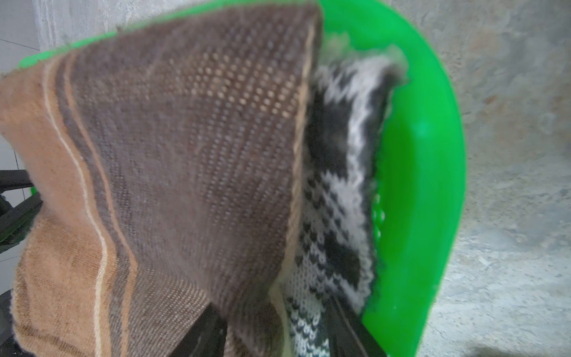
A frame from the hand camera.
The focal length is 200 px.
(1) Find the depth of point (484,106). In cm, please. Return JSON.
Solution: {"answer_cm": 11.7}
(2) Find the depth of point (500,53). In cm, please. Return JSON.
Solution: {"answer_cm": 11.1}
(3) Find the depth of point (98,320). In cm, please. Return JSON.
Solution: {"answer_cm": 15.8}
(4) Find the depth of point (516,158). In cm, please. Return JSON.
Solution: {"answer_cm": 11.5}
